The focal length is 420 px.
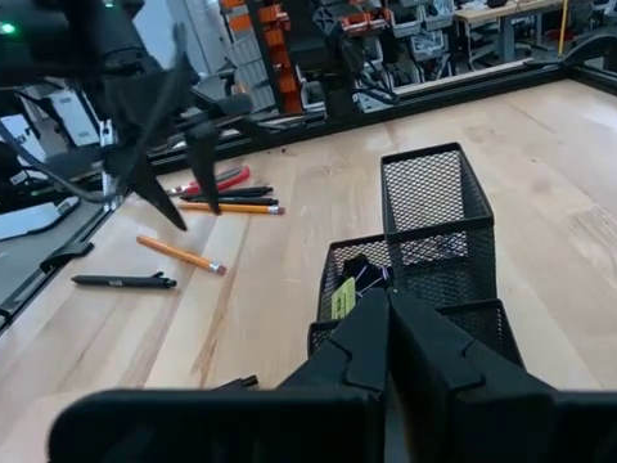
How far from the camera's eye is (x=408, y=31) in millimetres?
1982

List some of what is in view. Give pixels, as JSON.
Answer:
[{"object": "organizer", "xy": [419, 245]}]

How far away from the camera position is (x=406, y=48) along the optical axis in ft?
6.906

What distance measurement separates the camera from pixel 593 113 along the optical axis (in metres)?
0.494

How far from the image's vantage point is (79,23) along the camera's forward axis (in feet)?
1.113

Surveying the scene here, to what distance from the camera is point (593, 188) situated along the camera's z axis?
358mm

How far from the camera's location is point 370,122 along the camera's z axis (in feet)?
2.204

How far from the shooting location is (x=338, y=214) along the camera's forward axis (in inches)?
17.43

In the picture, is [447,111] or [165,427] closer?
[165,427]

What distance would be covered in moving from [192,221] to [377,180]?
0.233 meters

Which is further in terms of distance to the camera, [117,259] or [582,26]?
[582,26]

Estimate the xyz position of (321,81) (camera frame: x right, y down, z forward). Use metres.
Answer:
(0.023, -0.234, 0.647)

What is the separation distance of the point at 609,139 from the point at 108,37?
0.502m

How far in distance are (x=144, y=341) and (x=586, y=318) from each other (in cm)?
32.4

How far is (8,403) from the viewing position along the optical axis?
0.325 m

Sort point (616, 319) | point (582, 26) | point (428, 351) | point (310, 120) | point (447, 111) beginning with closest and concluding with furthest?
point (428, 351) < point (616, 319) < point (447, 111) < point (310, 120) < point (582, 26)

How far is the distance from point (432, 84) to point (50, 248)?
2.790 meters

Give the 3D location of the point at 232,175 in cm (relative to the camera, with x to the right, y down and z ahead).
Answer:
(-10.8, -8.1, 60.7)
